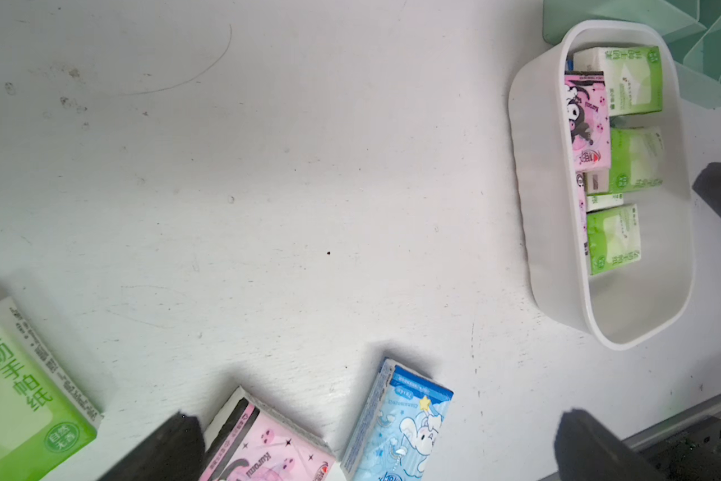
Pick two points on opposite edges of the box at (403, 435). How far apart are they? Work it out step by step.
True size ≈ 5.6 cm
Edge pixels: (359, 417), (433, 447)
Apparent size = √((433 - 359)² + (447 - 417)²) = 80 px
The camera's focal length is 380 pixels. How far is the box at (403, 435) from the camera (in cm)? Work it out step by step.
Depth = focal length · true size / apparent size = 380 · 5.6 / 80 = 26.6 cm
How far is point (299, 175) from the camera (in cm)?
25.2
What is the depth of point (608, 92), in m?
0.309
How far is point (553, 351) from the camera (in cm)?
35.9
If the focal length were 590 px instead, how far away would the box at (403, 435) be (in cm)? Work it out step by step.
Depth = focal length · true size / apparent size = 590 · 5.6 / 80 = 41.3 cm
